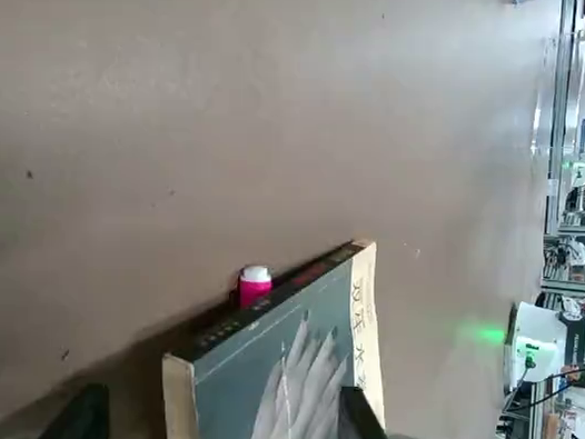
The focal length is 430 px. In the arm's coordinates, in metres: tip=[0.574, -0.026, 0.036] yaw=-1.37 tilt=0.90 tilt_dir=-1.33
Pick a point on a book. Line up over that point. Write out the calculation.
Book: pixel (250, 390)
Going straight down, the gripper lands at: (221, 393)
Offset right in the image ≈ 0.020 m
Offset up in the image ≈ -0.006 m
Image right, in the arm's axes = (cos(yaw), sin(yaw)) = (cos(-1.37), sin(-1.37)) = (0.199, -0.980)
Image up, in the arm's axes = (-sin(yaw), cos(yaw)) = (0.980, 0.199)
Move = offset right × image right + offset up × image up = 0.020 × (0.199, -0.980) + (-0.006) × (0.980, 0.199) = (-0.002, -0.021) m
New position = tip + move = (0.574, -0.026) + (-0.002, -0.021) = (0.572, -0.047) m
Distance to move = √((-0.002)² + (-0.021)²) = 0.021 m
Lined up before the move (within 0.02 m)? 0.021 ≥ 0.02, so no
